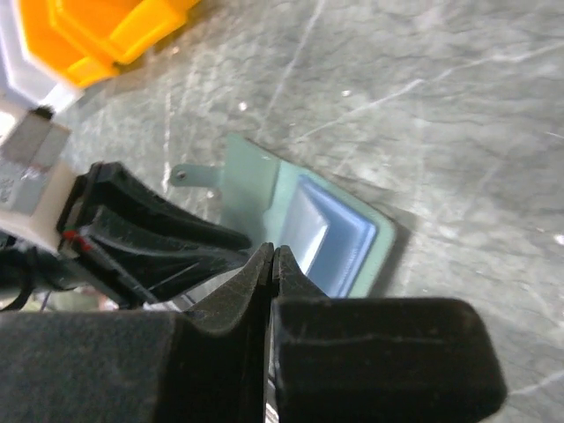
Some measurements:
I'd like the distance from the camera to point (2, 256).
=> The camera is 23.7 cm from point (2, 256).
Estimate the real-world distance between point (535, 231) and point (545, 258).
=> Roughly 1.3 cm in a straight line.
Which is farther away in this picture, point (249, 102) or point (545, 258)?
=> The farther one is point (249, 102).
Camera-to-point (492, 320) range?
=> Close to 17.7 cm.
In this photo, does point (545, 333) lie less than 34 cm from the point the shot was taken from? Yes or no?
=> yes
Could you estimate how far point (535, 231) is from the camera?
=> Depth: 15.7 cm.
